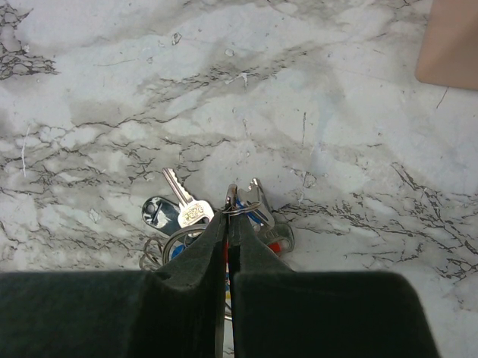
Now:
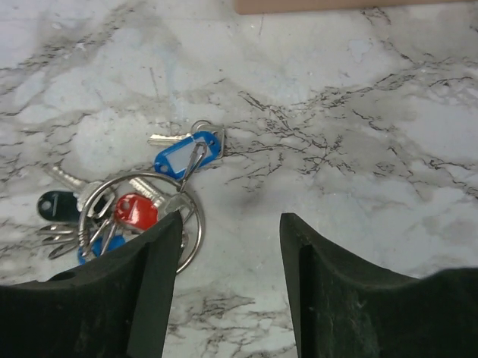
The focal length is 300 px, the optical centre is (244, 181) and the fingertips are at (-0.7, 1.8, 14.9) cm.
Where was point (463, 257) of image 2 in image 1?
out of view
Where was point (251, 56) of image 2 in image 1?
[419, 128]
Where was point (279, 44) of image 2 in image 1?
[458, 123]
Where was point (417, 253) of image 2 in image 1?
out of view
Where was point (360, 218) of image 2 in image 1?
out of view
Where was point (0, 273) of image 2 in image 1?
[96, 261]
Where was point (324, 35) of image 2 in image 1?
out of view
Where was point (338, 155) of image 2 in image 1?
out of view
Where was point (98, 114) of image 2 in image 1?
[237, 143]
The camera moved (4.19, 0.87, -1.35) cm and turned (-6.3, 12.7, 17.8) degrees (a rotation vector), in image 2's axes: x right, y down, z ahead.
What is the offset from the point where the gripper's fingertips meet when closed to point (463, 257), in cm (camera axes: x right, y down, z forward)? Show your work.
Match in image 1: out of view, so can't triangulate
Depth ≈ 22.7 cm
Right of the camera ≈ 16.8 cm
Down from the camera ≈ 5.9 cm
Offset = (right, down, depth) - fingertips = (16.8, 5.9, 22.7) - (-0.7, 1.8, 14.9) = (17.5, 4.1, 7.8) cm
Would closing now pinch that exact spot? no
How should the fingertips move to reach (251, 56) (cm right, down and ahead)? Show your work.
Match in image 1: (419, 128)
Lens distortion: small
Corrected for the turn = (419, 128) rotated by (6.3, -12.7, -17.8) degrees = (317, 61)
Disparity in x = 317 - 251 = 66 px
Pixels from centre = 317 - 244 = 73 px
Depth = (focal length × move right - pixels from centre × move ahead) / disparity = (300 × 4.19 - 73 × (-1.35)) / 66 = (1257 - (-98.55)) / 66 = 1355.55 / 66 = 20.5 cm
Right of the camera = (x - centre x) × depth / focal length = (251 - 244) × 20.5 / 300 = 0.5 cm
Down from the camera = (y - centre y) × depth / focal length = (56 - 181) × 20.5 / 300 = -8.5 cm
Offset = (right, down, depth) - fingertips = (0.5, -8.5, 20.5) - (-0.7, 1.8, 14.9) = (1.2, -10.3, 5.6) cm
Would closing now pinch that exact spot? no
